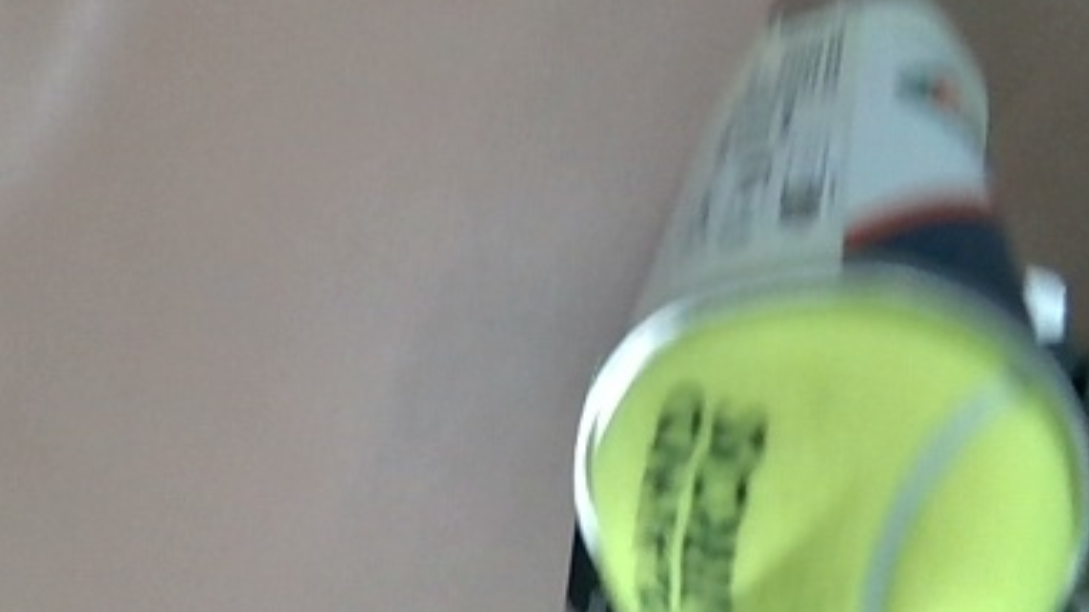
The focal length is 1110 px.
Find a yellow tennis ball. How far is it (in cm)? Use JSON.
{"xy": [836, 496], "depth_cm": 15.2}
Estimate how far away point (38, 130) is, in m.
0.444
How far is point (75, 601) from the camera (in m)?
0.576
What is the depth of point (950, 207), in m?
0.169
